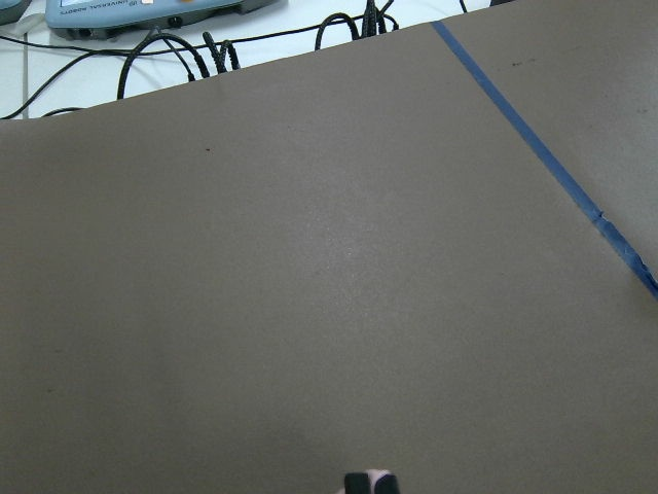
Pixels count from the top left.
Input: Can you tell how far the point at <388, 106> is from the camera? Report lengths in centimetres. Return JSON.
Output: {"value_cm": 35.5}
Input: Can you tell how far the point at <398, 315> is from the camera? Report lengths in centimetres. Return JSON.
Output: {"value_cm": 26.1}
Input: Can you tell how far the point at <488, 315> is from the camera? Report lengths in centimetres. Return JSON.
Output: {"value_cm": 25.9}
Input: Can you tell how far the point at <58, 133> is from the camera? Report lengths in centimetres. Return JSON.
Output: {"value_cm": 34.8}
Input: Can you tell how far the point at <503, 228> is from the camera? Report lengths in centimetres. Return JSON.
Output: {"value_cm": 29.1}
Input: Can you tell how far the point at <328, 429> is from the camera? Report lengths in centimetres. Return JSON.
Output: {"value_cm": 22.9}
